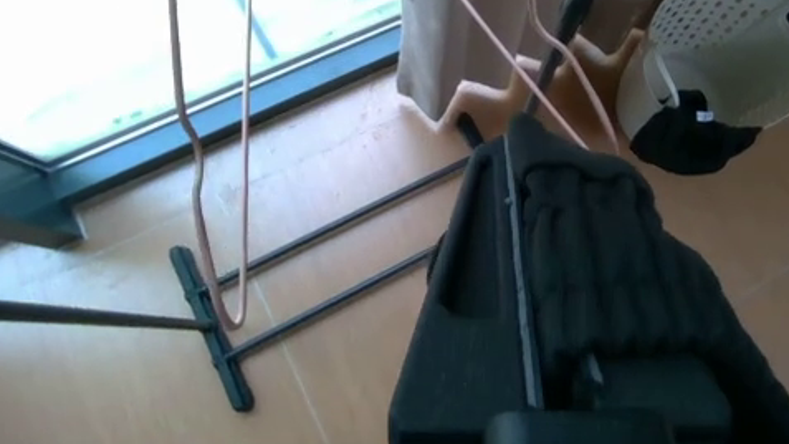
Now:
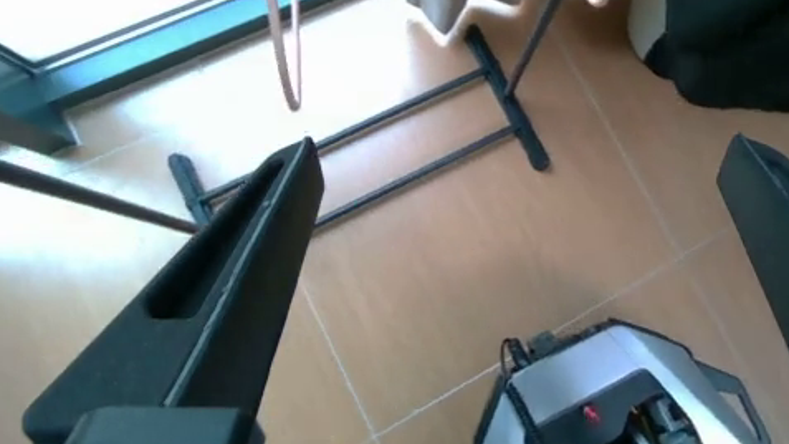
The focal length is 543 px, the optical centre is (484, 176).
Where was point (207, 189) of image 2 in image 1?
[206, 281]
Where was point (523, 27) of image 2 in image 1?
[514, 107]
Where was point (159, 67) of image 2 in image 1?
[164, 161]
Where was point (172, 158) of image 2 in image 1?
[174, 250]
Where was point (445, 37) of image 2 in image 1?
[437, 123]
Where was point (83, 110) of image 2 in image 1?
[93, 203]
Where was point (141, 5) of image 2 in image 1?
[148, 106]
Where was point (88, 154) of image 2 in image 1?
[94, 247]
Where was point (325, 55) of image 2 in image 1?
[322, 146]
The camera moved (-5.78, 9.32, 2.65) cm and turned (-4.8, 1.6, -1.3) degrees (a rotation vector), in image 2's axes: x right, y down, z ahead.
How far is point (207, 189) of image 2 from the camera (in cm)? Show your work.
In image 1: (206, 281)
Lens distortion: small
Without the rotation = (206, 281) rotated by (4.8, -1.6, 1.3) degrees = (188, 229)
Shift in y = 229 - 189 = 40 px
Pixels from centre = 229 - 176 = 53 px
Depth = (focal length · move down - pixels from centre · move ahead) / shift = (543 · 9.32 - 53 · 2.65) / 40 = (5060.76 - 140.45) / 40 = 4920.31 / 40 = 123.0 cm
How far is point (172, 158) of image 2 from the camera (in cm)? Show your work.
In image 1: (174, 250)
Lens distortion: small
Without the rotation = (174, 250) rotated by (4.8, -1.6, 1.3) degrees = (155, 198)
Shift in y = 198 - 158 = 40 px
Pixels from centre = 198 - 176 = 22 px
Depth = (focal length · move down - pixels from centre · move ahead) / shift = (543 · 9.32 - 22 · 2.65) / 40 = (5060.76 - 58.3) / 40 = 5002.46 / 40 = 125.1 cm
